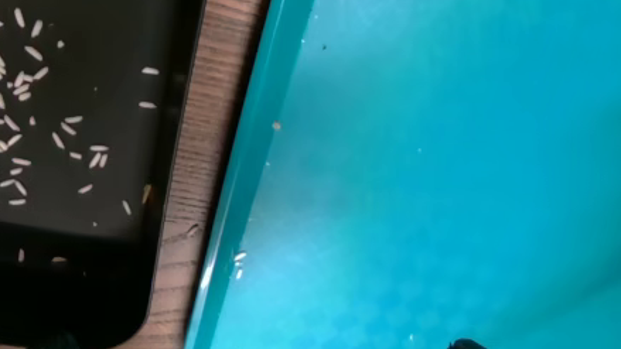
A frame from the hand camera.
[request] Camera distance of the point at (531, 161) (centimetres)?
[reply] Somewhere near 22.2 centimetres.
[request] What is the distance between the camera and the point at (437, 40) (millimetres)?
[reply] I'd estimate 191 millimetres.
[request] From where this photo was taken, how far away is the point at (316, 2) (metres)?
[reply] It's roughly 0.175 metres from the lens.
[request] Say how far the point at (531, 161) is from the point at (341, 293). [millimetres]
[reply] About 108 millimetres, straight-line.
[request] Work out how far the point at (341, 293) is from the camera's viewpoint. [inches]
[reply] About 9.1 inches from the camera.
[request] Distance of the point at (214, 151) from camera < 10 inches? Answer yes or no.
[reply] yes
